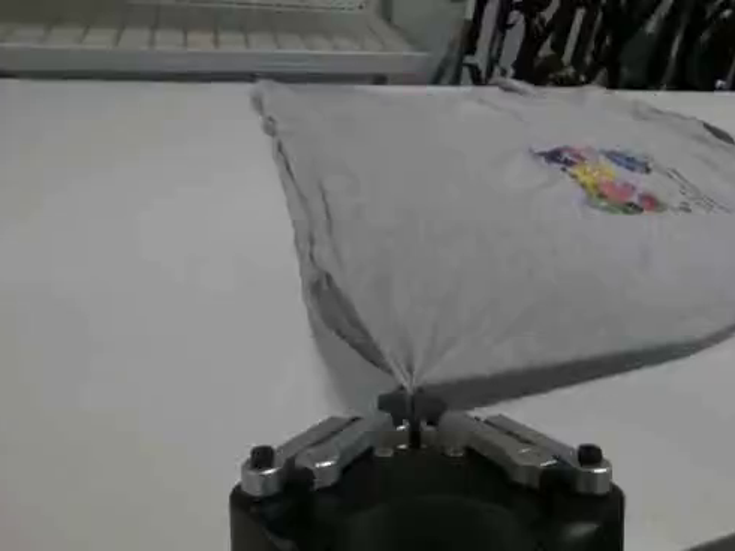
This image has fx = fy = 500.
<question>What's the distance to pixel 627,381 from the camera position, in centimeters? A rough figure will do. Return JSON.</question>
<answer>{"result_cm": 29}</answer>
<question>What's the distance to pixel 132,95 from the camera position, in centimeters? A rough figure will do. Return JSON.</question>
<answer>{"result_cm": 56}</answer>
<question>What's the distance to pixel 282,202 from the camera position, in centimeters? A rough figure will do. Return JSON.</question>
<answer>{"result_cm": 41}</answer>
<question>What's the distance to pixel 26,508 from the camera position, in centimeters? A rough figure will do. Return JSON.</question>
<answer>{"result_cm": 20}</answer>
